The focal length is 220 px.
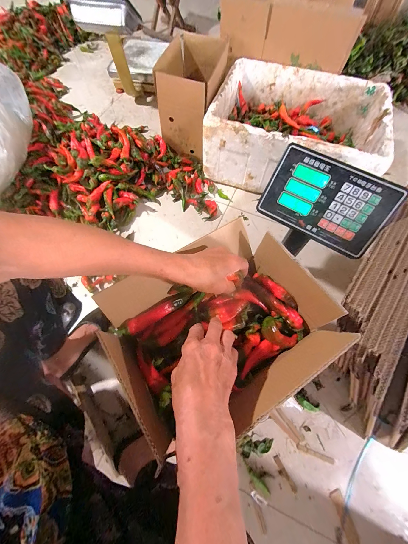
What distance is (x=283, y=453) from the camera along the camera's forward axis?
1.745 ft

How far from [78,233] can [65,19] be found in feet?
6.828

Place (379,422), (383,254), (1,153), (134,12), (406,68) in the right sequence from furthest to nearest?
(406,68) > (134,12) > (1,153) > (379,422) > (383,254)

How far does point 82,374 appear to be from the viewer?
60.6 cm

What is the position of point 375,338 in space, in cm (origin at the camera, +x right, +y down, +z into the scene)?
(27.2, 10.5, 34.4)

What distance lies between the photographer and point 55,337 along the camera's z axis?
0.490 meters

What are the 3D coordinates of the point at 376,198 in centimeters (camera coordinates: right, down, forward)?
(32.1, -13.6, 40.5)

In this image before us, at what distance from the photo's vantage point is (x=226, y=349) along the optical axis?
28.2cm

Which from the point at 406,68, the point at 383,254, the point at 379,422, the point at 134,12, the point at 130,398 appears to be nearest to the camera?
the point at 130,398

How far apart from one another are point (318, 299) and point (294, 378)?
124mm

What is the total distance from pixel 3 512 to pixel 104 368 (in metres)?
0.435

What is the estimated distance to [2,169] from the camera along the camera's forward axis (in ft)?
2.153

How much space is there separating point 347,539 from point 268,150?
98.8 centimetres

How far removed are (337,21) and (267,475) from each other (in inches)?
52.07

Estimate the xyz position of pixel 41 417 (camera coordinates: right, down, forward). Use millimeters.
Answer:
(-247, 222, 332)

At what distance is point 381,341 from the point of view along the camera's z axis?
0.343 m

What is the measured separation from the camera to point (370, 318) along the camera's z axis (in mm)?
356

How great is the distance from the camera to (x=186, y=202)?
0.833m

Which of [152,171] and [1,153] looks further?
[152,171]

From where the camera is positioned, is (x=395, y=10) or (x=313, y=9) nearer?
(x=313, y=9)

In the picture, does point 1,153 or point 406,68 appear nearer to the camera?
point 1,153

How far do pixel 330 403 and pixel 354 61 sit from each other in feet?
5.025

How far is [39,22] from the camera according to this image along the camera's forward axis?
4.427 ft
